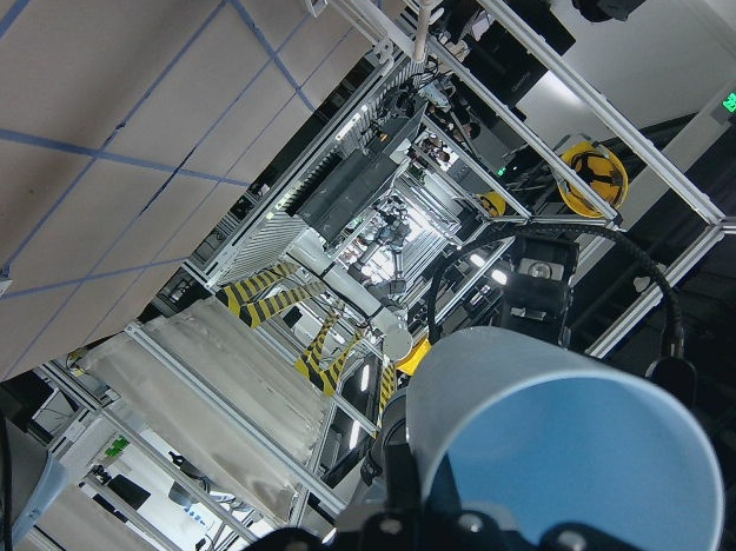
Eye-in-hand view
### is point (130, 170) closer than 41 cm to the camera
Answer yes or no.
no

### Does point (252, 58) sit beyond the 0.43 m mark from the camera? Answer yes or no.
yes

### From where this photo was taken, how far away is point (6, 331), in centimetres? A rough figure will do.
~80 cm

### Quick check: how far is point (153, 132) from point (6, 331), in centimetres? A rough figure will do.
~38 cm

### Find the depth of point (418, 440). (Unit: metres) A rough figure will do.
~0.15 m

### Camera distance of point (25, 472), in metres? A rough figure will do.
~0.55 m

